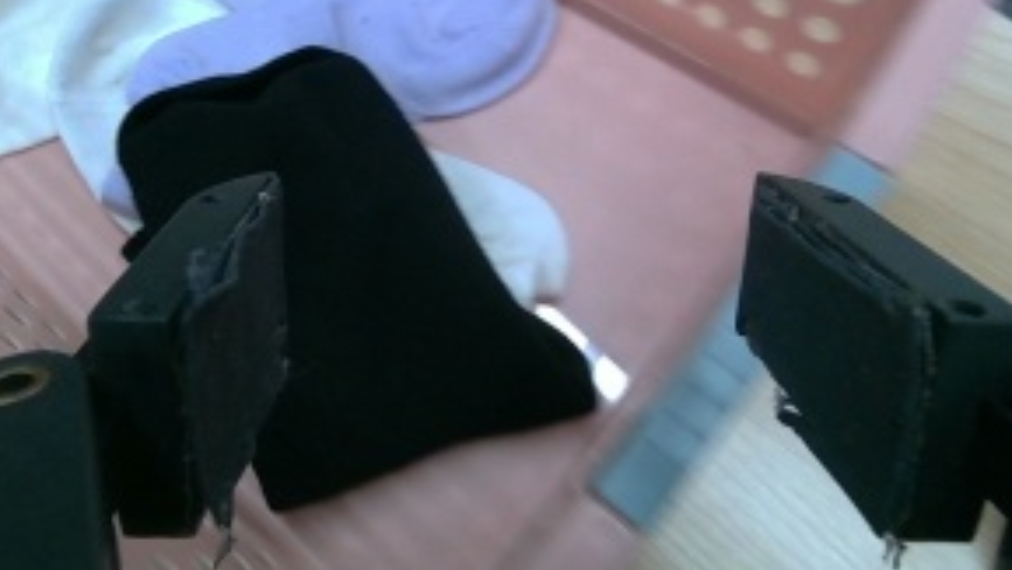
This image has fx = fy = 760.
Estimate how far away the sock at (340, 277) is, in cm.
21.4
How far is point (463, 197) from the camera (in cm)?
23.3
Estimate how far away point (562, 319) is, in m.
0.22
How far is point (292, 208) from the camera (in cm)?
21.0
